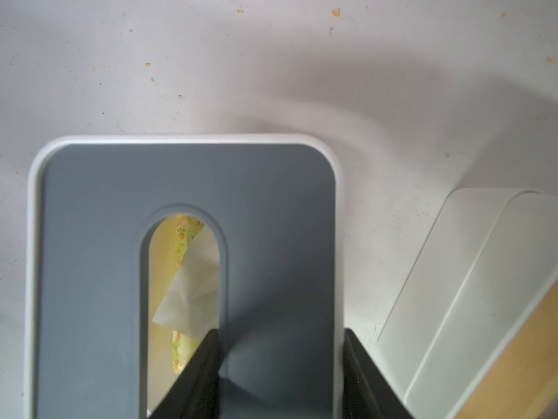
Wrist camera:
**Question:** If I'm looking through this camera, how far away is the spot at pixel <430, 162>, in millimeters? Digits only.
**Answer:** 216

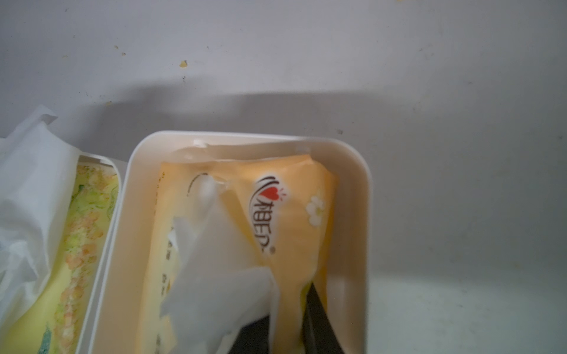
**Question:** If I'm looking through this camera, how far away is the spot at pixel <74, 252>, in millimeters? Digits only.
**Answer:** 114

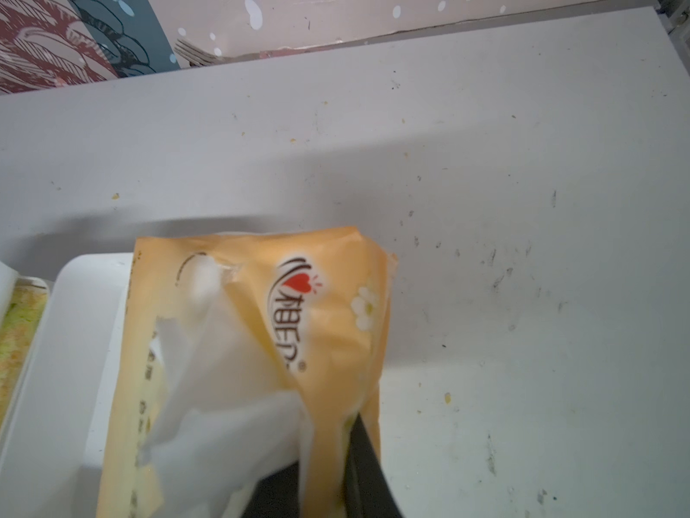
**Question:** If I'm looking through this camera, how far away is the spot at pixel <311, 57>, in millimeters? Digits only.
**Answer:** 327

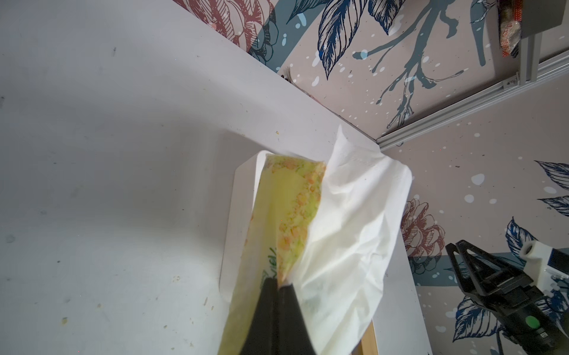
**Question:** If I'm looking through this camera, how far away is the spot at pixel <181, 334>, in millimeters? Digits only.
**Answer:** 205

